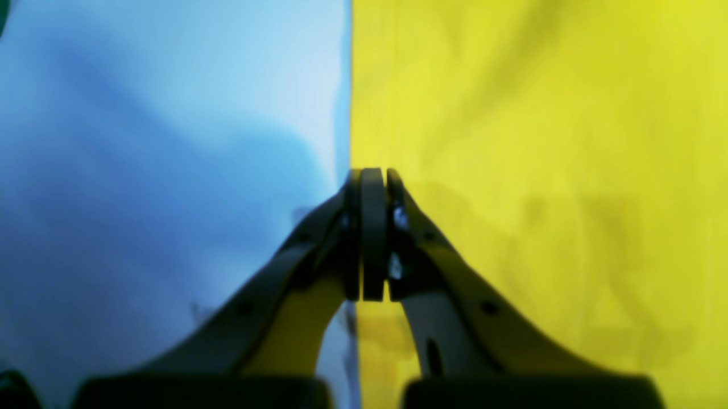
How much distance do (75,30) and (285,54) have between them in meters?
0.143

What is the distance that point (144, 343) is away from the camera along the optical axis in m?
0.210

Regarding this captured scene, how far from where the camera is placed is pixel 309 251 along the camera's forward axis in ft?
0.263

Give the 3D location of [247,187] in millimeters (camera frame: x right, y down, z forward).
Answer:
(-70, -11, 177)

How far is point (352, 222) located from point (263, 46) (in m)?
0.121

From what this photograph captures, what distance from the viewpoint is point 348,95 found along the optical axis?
0.153m

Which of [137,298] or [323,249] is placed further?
[137,298]

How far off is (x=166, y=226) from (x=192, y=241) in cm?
2.0

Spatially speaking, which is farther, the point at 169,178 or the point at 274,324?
the point at 169,178

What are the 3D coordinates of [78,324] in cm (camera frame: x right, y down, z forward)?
(-21.0, 8.4, 21.8)

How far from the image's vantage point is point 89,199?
0.200 meters

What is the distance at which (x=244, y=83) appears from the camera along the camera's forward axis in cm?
16.7

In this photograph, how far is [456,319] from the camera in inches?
2.51

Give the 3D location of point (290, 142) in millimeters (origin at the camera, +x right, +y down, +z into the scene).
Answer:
(-43, -35, 166)

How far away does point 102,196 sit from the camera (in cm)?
19.8

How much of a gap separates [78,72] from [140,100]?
4.8 centimetres

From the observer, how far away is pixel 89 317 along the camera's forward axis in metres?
0.216

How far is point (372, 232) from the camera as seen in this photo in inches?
3.65

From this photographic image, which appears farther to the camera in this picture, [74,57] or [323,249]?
[74,57]

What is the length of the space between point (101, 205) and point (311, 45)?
17.2cm

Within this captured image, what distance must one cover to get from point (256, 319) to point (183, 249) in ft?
0.533
